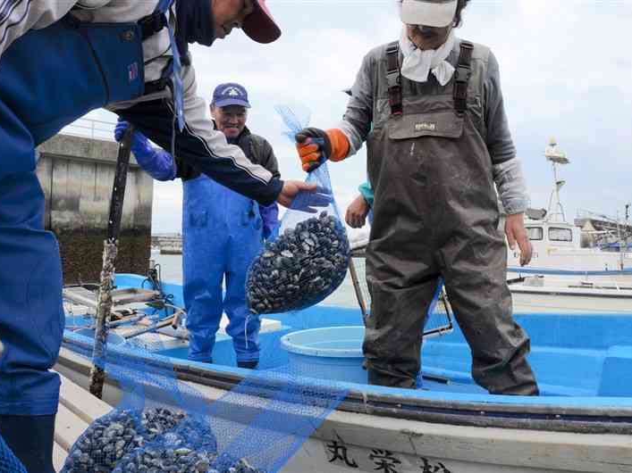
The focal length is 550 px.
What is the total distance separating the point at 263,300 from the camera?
1983mm

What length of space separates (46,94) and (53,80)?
0.12 ft

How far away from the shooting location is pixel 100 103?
4.95ft

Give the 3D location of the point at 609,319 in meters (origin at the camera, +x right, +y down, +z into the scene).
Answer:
(1.99, 0.56, 3.69)

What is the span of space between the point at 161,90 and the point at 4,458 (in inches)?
41.4

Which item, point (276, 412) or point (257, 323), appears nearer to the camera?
point (276, 412)

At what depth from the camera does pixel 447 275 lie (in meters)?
2.13

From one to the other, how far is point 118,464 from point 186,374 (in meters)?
0.85

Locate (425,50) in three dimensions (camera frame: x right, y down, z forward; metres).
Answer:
(0.42, -0.71, 2.09)

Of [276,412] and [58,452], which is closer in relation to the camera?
[276,412]

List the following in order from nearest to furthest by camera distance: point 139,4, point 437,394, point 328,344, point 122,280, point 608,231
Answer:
point 139,4 → point 437,394 → point 328,344 → point 122,280 → point 608,231

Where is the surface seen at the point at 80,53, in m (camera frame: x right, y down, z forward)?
(-0.57, -0.45, 1.36)

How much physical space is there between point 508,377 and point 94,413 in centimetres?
170

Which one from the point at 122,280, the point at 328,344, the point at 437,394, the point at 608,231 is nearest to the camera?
the point at 437,394

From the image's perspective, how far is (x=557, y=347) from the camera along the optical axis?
12.1 ft

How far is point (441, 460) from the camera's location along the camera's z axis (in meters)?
1.70

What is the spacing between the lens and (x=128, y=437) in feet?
5.15

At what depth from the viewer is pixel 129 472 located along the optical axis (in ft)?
4.52

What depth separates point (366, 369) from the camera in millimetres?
2462

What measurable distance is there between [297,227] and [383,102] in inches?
25.9

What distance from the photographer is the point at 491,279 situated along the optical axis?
2.08 m

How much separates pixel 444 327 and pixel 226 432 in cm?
184

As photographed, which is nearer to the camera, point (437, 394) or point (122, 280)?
point (437, 394)
